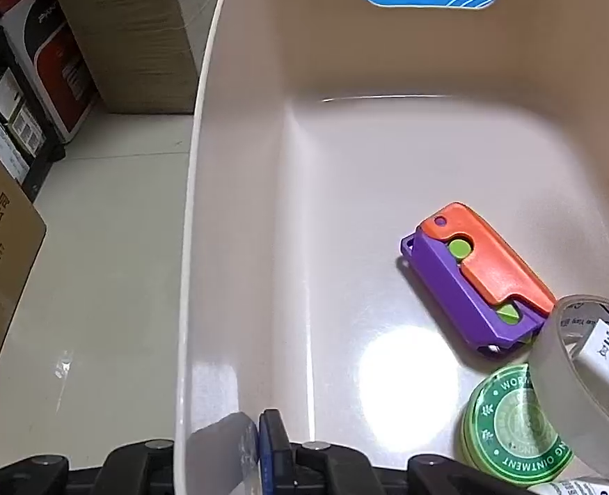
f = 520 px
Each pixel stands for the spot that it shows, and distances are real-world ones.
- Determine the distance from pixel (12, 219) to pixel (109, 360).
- 11.6 in
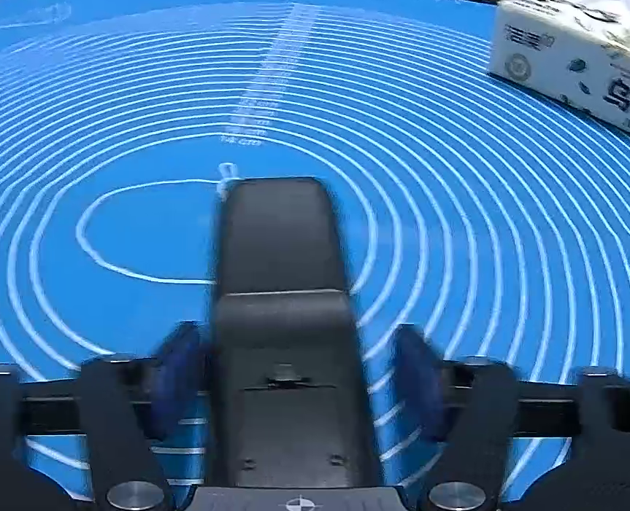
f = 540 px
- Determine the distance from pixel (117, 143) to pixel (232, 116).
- 2.4 in
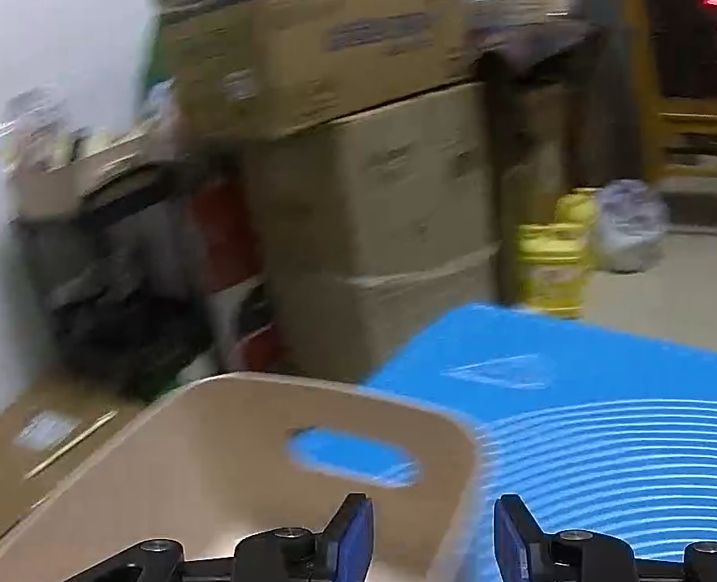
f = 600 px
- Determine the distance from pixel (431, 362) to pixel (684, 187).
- 82.5 in
